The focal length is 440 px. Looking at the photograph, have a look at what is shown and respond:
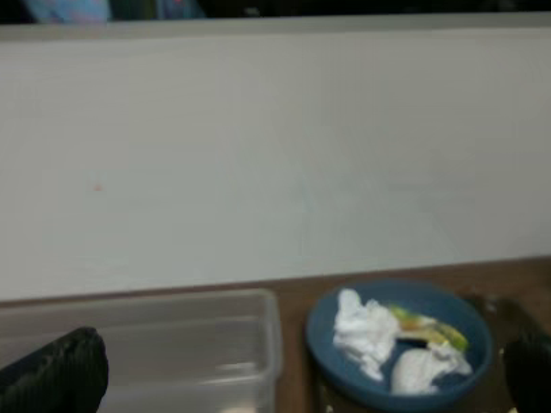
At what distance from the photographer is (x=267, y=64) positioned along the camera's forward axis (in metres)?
0.572

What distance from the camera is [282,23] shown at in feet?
1.841

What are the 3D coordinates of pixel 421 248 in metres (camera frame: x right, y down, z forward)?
(0.233, 0.067, 0.687)

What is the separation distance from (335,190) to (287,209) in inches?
2.94

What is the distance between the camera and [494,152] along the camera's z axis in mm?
634

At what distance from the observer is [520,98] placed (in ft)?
1.987

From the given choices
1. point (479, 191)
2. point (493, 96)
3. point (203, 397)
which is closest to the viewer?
point (203, 397)

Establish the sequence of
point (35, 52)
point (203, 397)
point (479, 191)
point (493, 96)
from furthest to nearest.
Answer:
point (479, 191)
point (493, 96)
point (35, 52)
point (203, 397)

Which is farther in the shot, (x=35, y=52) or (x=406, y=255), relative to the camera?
(x=406, y=255)

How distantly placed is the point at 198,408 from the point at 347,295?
9.63 inches

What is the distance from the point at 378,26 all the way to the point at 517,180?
1.058ft

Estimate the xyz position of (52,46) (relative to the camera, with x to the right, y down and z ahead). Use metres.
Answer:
(-0.274, -0.197, 0.552)

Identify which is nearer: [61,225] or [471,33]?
[471,33]

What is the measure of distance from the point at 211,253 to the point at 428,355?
34.6 centimetres

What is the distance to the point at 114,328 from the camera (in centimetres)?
49.3

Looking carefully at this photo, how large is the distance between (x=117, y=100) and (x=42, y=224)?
0.209 meters

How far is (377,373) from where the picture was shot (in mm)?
478

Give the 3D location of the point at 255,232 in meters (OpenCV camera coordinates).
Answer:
(-0.029, 0.038, 0.659)

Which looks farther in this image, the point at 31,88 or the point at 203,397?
the point at 31,88

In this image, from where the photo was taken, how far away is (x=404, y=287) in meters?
0.571

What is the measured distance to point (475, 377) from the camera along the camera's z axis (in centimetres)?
41.3

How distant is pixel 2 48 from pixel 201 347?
0.433 meters

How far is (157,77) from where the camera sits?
57.1cm
